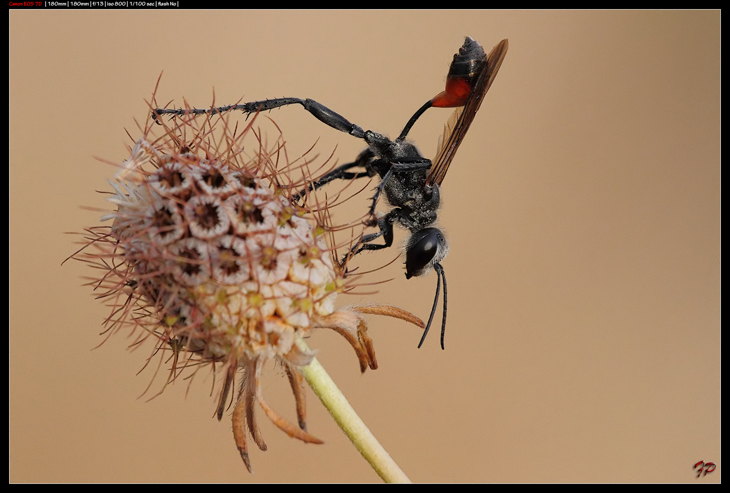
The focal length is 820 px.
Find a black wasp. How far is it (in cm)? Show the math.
Pixel: (404, 163)
Edge pixels: (345, 259), (474, 40)
Size in the image = √((474 - 345)² + (259 - 40)²) = 254 px
Actual size ≈ 1.6 cm
Depth = focal length × actual size / size in the image = 820 × 1.6 / 254 = 5.2 cm
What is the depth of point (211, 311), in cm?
3.7
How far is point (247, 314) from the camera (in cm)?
3.7
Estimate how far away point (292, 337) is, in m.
0.038
